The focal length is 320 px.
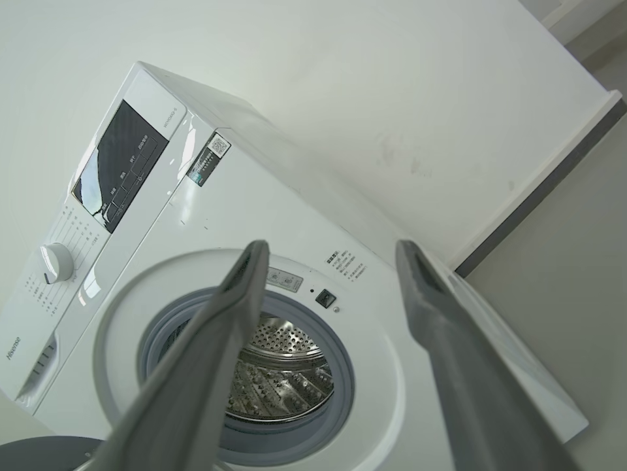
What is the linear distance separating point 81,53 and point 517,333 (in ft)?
4.591

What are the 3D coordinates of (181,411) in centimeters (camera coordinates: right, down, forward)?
(-2.5, 3.4, 6.3)

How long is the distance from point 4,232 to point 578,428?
5.364ft

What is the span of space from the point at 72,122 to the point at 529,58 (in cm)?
135.0

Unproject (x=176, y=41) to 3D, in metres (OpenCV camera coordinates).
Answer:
(-0.391, -0.550, 0.913)

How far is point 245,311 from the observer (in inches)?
3.60

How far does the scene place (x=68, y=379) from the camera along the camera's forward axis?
20.73 inches

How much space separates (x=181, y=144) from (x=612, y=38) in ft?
5.232

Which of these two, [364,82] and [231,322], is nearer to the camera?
[231,322]

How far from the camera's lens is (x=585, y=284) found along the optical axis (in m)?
0.663

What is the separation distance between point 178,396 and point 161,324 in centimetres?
48.4

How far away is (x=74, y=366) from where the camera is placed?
517 millimetres

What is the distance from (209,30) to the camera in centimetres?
90.0

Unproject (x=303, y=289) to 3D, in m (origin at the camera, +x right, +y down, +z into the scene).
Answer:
(-0.015, 0.076, 0.459)

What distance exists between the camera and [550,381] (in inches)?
21.80

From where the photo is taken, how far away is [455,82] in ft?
2.914

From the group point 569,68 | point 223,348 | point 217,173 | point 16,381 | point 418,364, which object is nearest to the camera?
point 223,348

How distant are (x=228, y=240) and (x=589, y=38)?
1689 millimetres

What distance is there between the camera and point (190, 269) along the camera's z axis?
456mm

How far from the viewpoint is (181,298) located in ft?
1.561

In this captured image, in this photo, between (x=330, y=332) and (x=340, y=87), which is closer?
(x=330, y=332)

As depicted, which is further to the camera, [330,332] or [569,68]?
[569,68]

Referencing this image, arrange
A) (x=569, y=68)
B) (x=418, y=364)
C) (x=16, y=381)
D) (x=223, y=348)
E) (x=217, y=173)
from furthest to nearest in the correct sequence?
(x=569, y=68), (x=16, y=381), (x=418, y=364), (x=217, y=173), (x=223, y=348)
